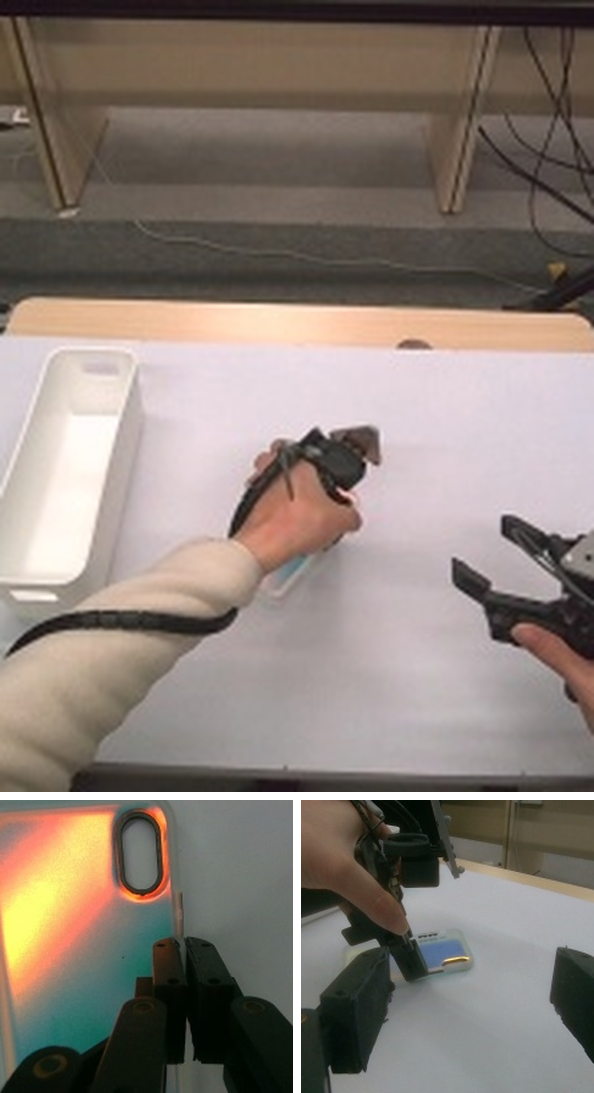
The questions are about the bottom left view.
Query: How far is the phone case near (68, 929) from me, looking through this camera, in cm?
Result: 11.4 cm
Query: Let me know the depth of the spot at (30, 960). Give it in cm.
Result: 11.7 cm
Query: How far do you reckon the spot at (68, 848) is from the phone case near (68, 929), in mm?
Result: 31 mm
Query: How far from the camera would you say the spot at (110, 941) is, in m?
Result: 0.105 m
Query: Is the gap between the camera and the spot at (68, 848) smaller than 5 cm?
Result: Nope
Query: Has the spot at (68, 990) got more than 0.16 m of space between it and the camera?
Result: Nope
